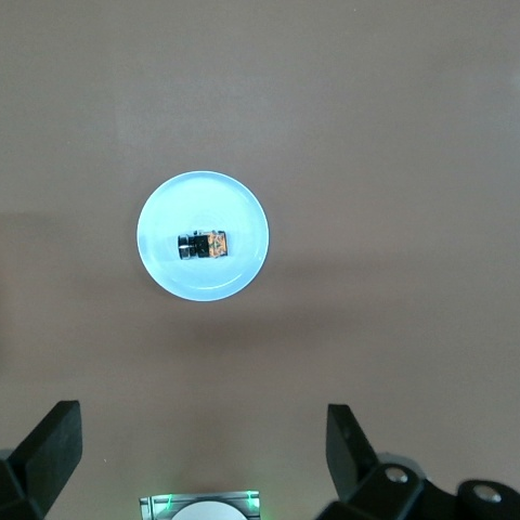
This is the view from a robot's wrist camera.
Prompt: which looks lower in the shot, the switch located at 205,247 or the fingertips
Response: the fingertips

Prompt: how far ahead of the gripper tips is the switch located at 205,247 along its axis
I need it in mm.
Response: 426 mm

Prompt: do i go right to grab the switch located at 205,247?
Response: no

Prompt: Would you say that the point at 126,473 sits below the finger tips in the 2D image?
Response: yes

